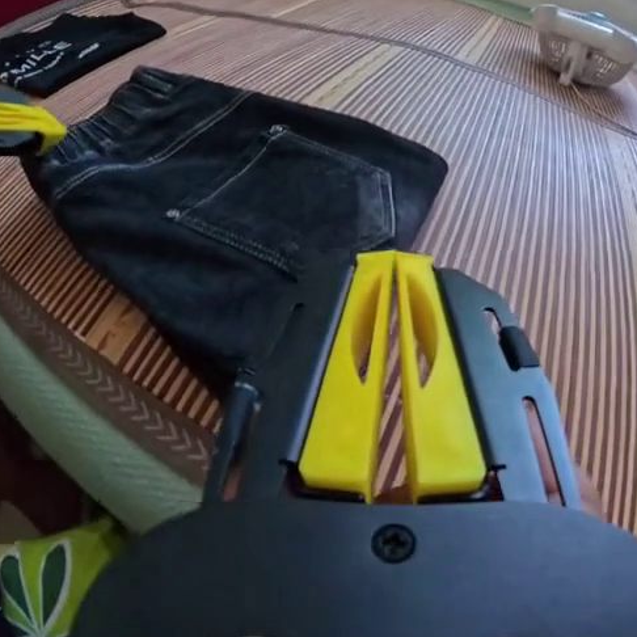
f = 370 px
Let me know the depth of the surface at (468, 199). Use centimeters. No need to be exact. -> 46 centimeters
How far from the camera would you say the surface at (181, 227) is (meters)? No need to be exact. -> 0.36 meters
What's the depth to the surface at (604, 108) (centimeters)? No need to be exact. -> 68 centimeters
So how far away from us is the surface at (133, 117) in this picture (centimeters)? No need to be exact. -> 45 centimeters
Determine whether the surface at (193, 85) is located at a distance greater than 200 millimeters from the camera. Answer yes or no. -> Yes
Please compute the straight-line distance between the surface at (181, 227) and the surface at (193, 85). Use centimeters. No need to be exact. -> 28 centimeters
